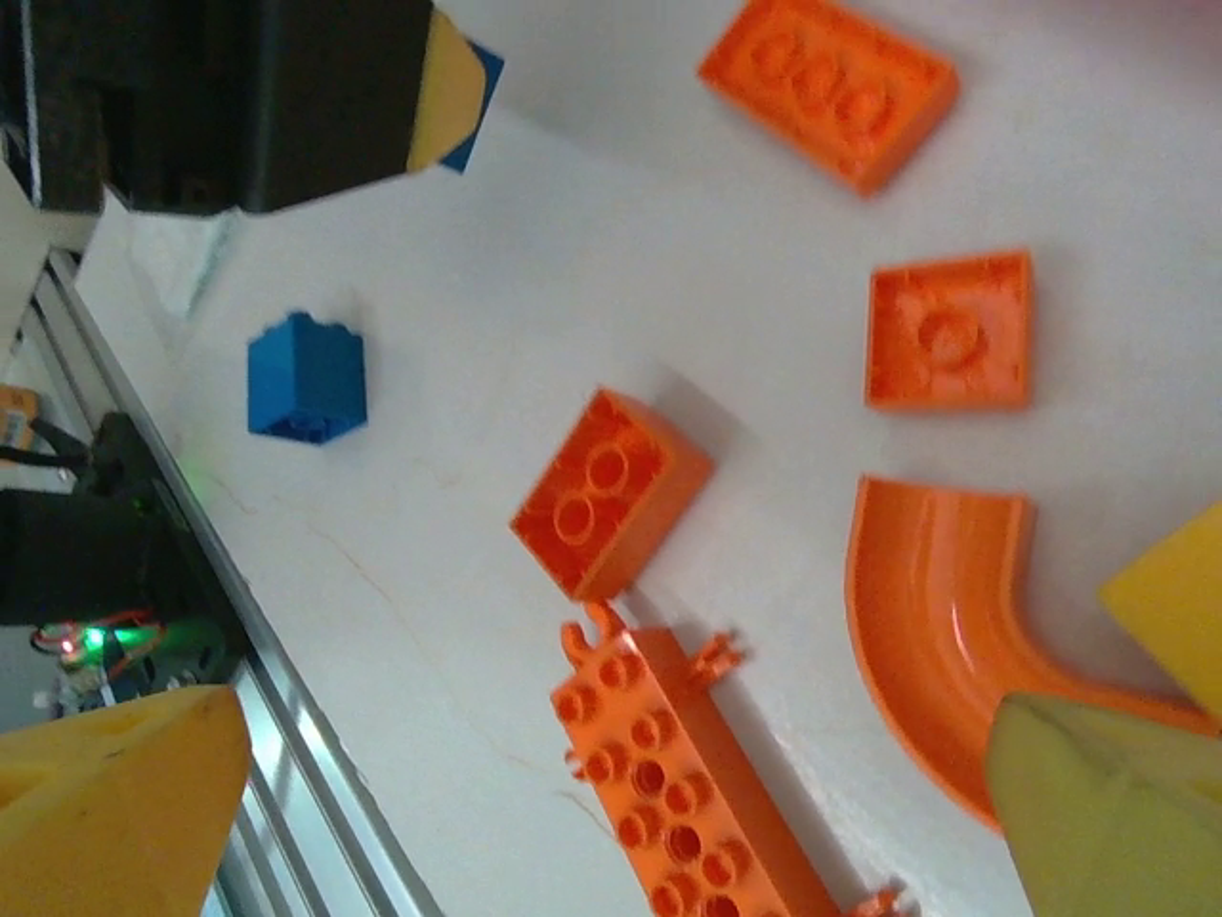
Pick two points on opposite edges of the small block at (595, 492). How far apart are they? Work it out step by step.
Physical size ≈ 3.7 cm
Opposite edges: (552, 461), (664, 541)
Size in the image = √((664 - 552)² + (541 - 461)²) = 138 px
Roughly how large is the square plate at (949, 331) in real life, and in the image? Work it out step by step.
Physical size ≈ 3.2 cm
Opposite edges: (948, 262), (951, 409)
Size in the image = √((951 - 948)² + (409 - 262)²) = 147 px
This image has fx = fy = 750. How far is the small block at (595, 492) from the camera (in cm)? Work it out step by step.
Distance = focal length · physical size / size in the image = 750 · 3.7 / 138 = 20.1 cm
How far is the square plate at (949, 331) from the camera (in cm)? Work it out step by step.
Distance = focal length · physical size / size in the image = 750 · 3.2 / 147 = 16.3 cm
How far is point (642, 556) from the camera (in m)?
0.200
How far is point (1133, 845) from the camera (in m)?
0.070
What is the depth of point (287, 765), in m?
0.293
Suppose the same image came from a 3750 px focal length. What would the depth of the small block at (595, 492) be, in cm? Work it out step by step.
Distance = focal length · physical size / size in the image = 3750 · 3.7 / 138 = 100.5 cm
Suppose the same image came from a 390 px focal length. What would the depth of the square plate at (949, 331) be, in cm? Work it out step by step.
Distance = focal length · physical size / size in the image = 390 · 3.2 / 147 = 8.5 cm
